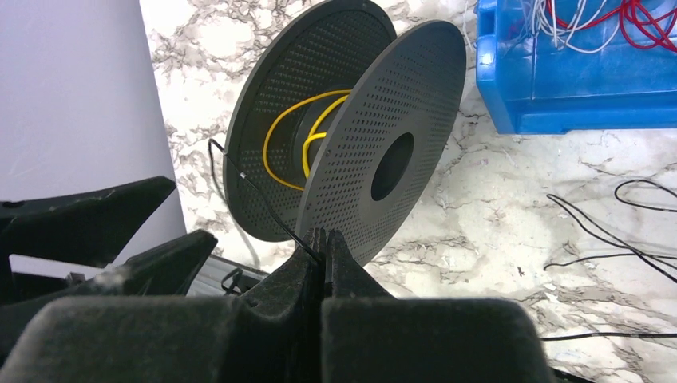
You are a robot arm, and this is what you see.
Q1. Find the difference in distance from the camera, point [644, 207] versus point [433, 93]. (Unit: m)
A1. 0.034 m.

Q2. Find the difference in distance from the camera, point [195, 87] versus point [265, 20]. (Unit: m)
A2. 0.118 m.

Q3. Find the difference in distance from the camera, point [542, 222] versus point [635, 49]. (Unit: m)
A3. 0.065 m.

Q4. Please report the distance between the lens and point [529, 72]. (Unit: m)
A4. 0.265 m.

